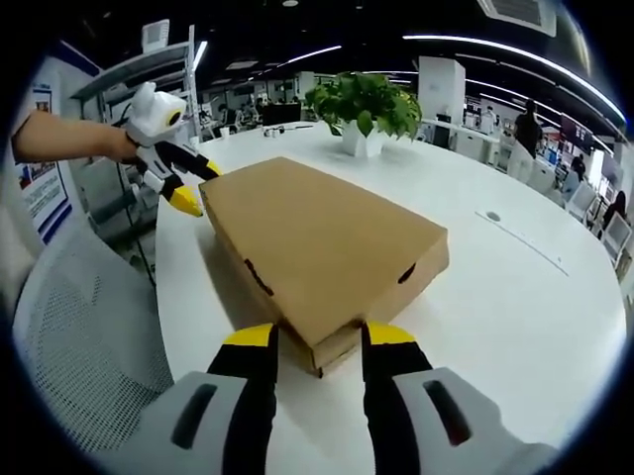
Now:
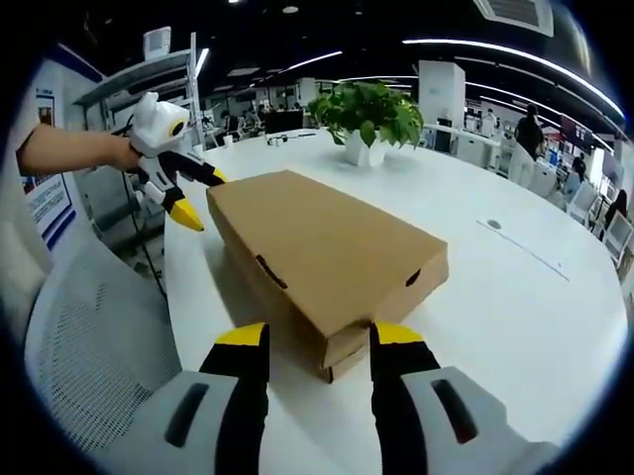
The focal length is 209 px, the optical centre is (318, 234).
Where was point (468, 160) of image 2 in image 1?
[467, 155]
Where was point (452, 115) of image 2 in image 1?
[451, 111]
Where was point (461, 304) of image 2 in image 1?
[461, 295]
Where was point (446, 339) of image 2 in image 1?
[446, 332]
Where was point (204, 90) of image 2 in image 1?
[202, 83]
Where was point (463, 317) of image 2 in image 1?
[463, 308]
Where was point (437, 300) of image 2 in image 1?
[436, 290]
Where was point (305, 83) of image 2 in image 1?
[304, 77]
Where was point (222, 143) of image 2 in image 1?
[219, 135]
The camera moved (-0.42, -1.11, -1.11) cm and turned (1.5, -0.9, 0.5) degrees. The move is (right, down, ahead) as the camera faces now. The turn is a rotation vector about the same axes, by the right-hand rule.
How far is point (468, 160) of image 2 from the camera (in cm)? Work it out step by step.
In image 1: (467, 155)
Lens distortion: too large to triangulate
Estimated depth: about 227.6 cm
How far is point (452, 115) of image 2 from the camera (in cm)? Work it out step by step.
In image 1: (451, 111)
Lens distortion: too large to triangulate
Estimated depth: about 373.7 cm
